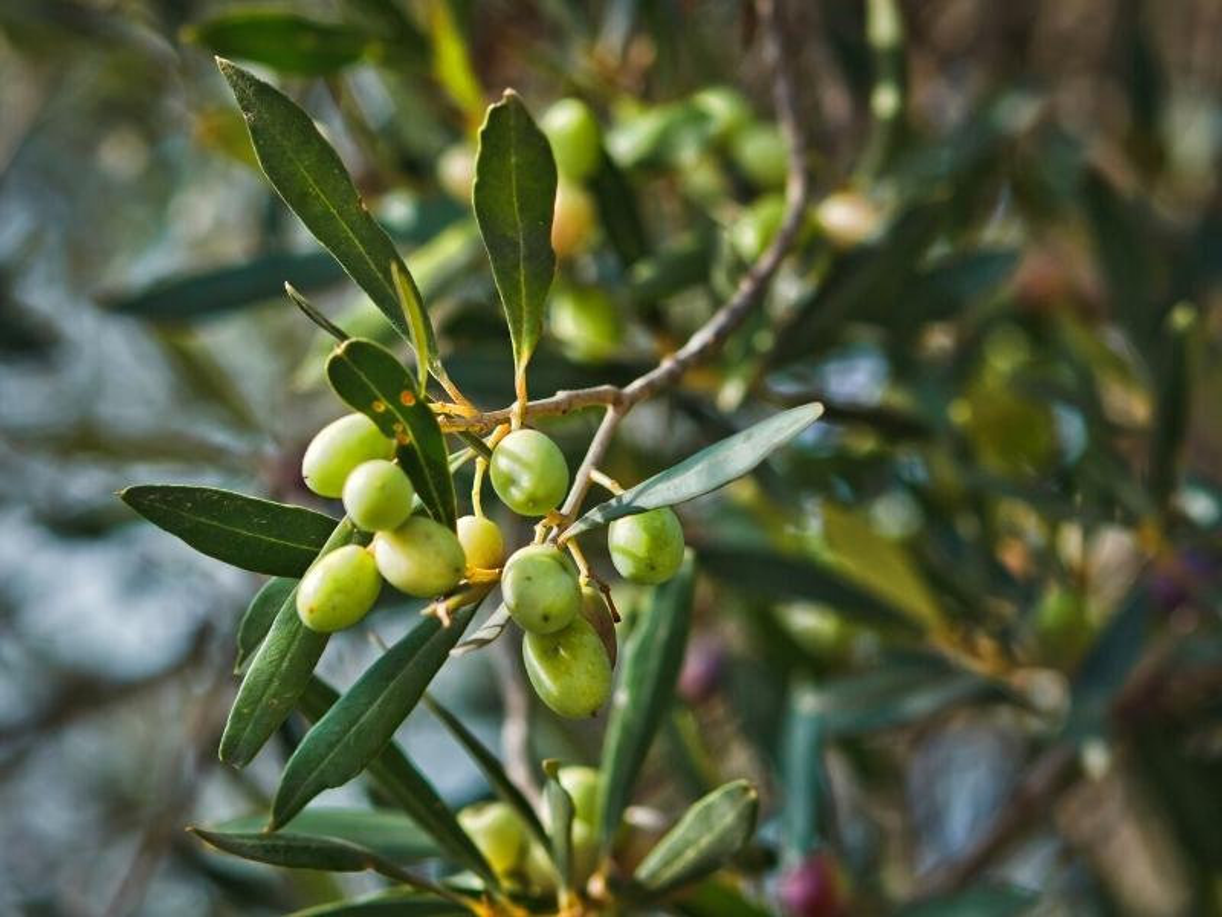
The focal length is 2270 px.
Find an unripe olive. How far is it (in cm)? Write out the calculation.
Position in the image: (568, 670)
Edge pixels: (549, 635), (593, 714)
Size in pixels = √((593 - 549)² + (714 - 635)²) = 90 px
Actual size ≈ 1.8 cm
Depth = focal length · actual size / size in pixels = 2270 · 1.8 / 90 = 45.4 cm
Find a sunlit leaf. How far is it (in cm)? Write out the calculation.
Position in the image: (704, 468)
Edge pixels: (564, 535), (821, 410)
Size in pixels = √((821 - 564)² + (535 - 410)²) = 286 px
Actual size ≈ 5.7 cm
Depth = focal length · actual size / size in pixels = 2270 · 5.7 / 286 = 45.2 cm
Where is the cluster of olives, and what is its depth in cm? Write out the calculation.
Position in the image: (480, 552)
Edge pixels: (306, 485), (657, 583)
Size in pixels = √((657 - 306)² + (583 - 485)²) = 364 px
Actual size ≈ 7.2 cm
Depth = focal length · actual size / size in pixels = 2270 · 7.2 / 364 = 44.9 cm
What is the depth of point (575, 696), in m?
0.45
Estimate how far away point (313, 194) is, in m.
0.48
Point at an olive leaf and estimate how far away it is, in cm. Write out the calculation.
Position in the image: (321, 193)
Edge pixels: (223, 58), (431, 364)
Size in pixels = √((431 - 223)² + (364 - 58)²) = 370 px
Actual size ≈ 7.8 cm
Depth = focal length · actual size / size in pixels = 2270 · 7.8 / 370 = 47.9 cm
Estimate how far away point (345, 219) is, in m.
0.48
